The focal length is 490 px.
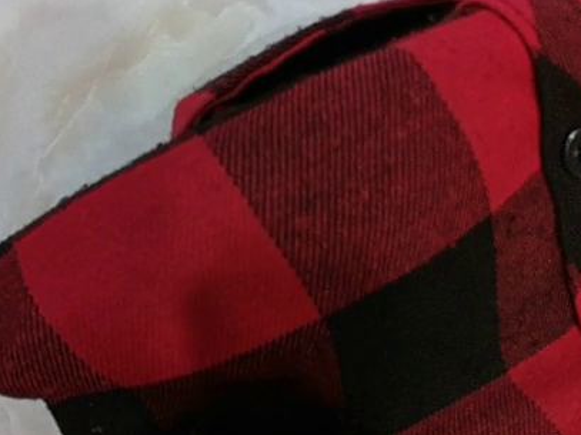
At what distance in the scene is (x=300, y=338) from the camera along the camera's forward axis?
0.084 meters

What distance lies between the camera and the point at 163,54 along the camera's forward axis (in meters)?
0.125

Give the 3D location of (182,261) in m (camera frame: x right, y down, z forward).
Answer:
(-0.017, 0.007, 0.075)

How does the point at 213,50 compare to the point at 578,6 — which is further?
the point at 213,50

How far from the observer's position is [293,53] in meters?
0.112

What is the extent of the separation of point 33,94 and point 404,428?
0.407 ft

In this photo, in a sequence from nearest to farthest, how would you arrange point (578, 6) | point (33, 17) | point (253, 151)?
1. point (253, 151)
2. point (578, 6)
3. point (33, 17)

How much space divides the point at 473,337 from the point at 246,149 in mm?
61

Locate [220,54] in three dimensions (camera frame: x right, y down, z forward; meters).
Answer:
(-0.019, -0.045, 0.127)

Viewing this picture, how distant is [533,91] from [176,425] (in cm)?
9.7

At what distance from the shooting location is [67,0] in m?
0.124

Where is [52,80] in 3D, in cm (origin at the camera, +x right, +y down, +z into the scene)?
(-6.5, -3.7, 11.9)

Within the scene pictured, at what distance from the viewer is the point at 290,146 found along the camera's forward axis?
7.5 cm

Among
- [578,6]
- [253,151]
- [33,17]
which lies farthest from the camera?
[33,17]

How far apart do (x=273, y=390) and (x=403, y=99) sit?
57mm

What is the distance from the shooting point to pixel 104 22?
0.125m

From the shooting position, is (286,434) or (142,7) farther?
(142,7)

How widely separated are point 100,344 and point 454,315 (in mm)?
67

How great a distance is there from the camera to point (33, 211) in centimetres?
11.1

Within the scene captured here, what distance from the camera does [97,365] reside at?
0.243 ft

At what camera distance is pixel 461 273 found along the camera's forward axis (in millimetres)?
92

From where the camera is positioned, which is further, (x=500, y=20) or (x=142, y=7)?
(x=142, y=7)

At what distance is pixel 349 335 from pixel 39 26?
119 millimetres
